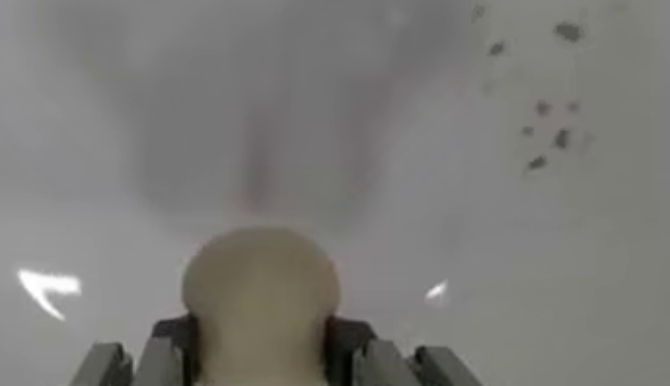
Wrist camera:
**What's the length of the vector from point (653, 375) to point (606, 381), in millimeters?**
approx 28 millimetres

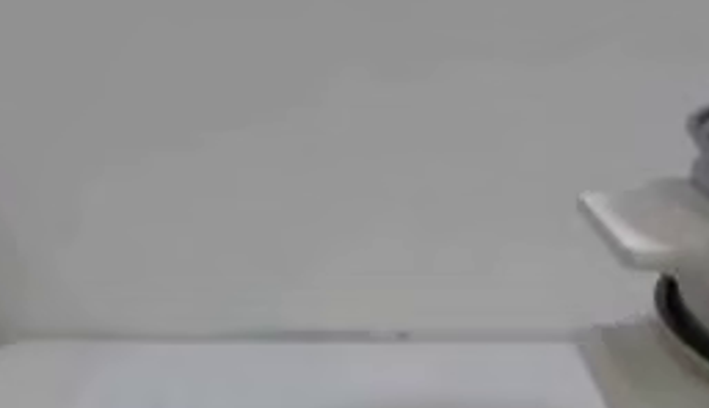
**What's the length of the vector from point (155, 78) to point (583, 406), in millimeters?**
approx 382 millimetres

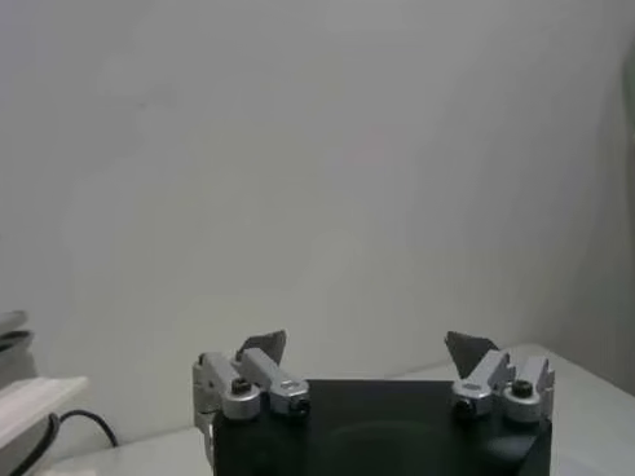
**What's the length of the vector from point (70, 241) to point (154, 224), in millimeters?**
approx 117 millimetres

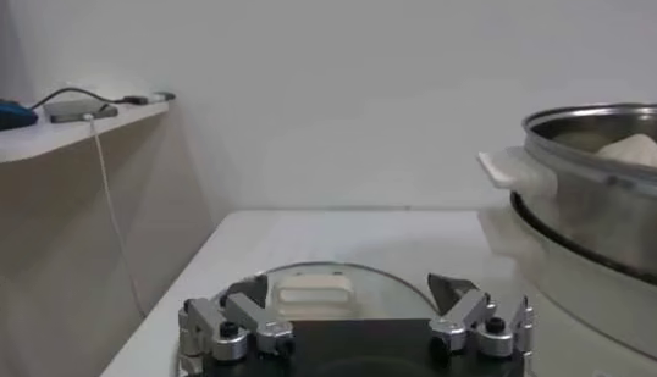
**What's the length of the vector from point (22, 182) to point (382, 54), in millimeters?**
approx 727 millimetres

